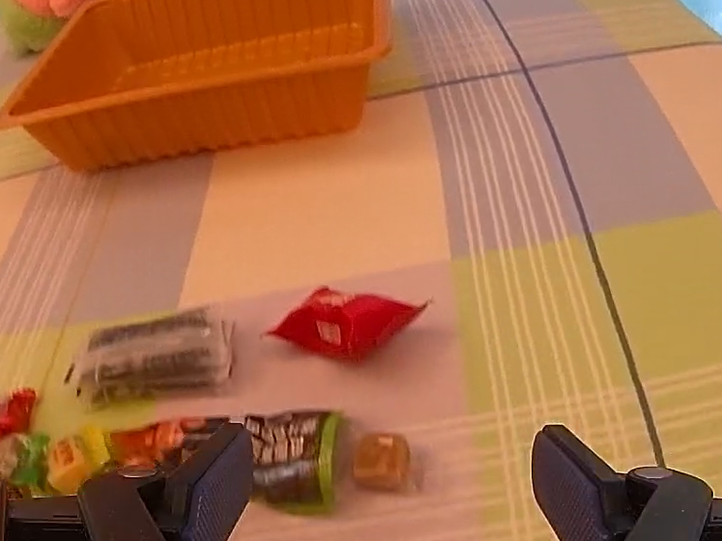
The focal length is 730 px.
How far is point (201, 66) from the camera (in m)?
0.563
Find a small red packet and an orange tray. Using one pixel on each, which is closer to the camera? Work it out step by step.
Small red packet: at (332, 324), depth ≈ 31.5 cm
Orange tray: at (165, 101), depth ≈ 42.5 cm
Compare the depths: 31.5 < 42.5
Closer to the camera: small red packet
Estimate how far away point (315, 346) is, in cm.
32.8
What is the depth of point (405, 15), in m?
0.578
